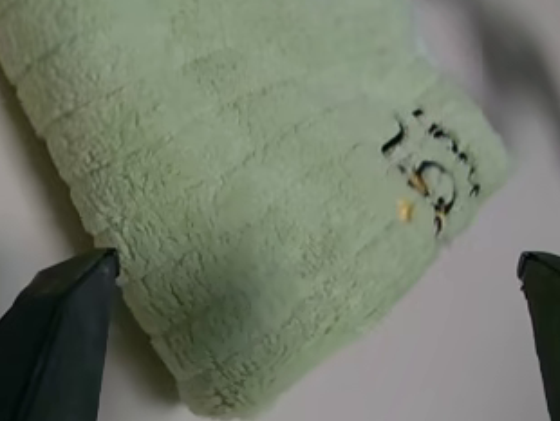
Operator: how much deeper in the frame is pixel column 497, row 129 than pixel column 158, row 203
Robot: ~22.8 centimetres
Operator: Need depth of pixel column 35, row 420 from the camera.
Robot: ~8.5 centimetres
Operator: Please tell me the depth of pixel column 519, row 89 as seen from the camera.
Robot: ~43.6 centimetres
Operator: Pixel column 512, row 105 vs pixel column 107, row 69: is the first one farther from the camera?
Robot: Yep
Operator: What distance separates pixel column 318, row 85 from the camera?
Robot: ~20.7 centimetres
